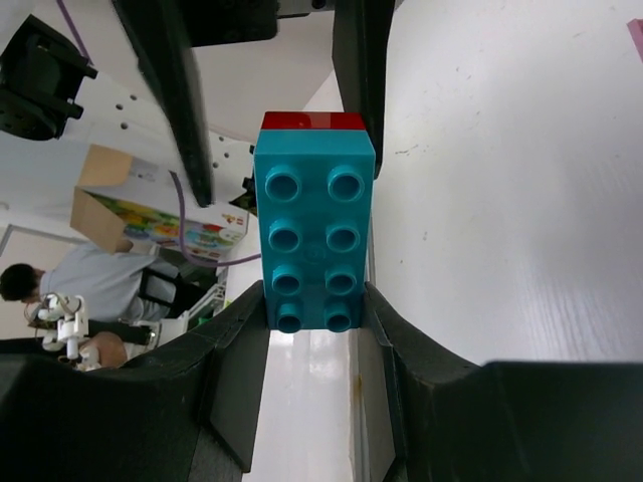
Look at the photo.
From the camera, how far is the cardboard box at pixel [112, 190]? Roughly is fine. 78 centimetres
Which is the closer of the two, the cyan brick at pixel [313, 241] or the point at [94, 172]? the cyan brick at pixel [313, 241]
From this vantage point, how far off is the point at [434, 218]? Roughly is fine. 40 centimetres
Do you think the point at [8, 242] or the point at [269, 439] is closer to the camera? the point at [269, 439]
Tell me the distance between the camera and the point at [404, 454]. Roughly is fine. 6 centimetres
